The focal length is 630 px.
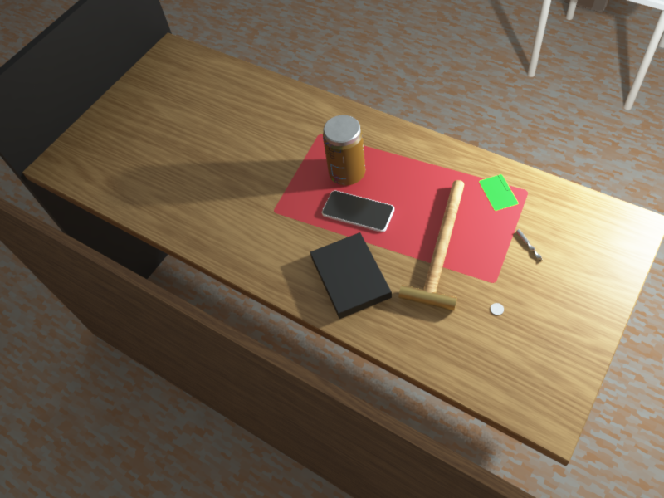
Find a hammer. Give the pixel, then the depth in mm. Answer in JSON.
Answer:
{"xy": [438, 259], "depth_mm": 1265}

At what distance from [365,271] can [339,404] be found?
33.7 cm

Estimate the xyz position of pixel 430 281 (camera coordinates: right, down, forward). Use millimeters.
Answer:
(192, 64, 1240)

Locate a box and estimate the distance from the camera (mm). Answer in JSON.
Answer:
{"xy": [350, 275], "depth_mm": 1265}

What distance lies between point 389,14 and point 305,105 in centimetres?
141.8

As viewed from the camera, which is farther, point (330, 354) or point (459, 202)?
point (330, 354)

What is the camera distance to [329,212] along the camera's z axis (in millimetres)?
1376

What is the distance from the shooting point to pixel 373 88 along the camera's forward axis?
254.2 cm

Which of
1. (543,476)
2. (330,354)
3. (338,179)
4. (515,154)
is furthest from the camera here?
(515,154)

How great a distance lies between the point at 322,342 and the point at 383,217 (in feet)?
2.391

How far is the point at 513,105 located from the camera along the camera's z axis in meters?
2.418

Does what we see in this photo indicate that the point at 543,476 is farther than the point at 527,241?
Yes

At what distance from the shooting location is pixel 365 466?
1.285 meters

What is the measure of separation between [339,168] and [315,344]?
0.769 metres

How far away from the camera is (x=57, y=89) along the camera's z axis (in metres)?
1.531

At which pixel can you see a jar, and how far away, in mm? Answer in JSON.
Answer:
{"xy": [344, 149], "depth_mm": 1312}

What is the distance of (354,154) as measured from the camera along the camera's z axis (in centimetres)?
133.6

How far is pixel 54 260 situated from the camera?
4.562 feet

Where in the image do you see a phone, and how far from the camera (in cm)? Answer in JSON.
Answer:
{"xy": [358, 211], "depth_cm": 136.9}

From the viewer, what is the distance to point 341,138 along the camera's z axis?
130.2cm

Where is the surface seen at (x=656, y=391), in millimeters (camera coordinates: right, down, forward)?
(916, 402, 1791)
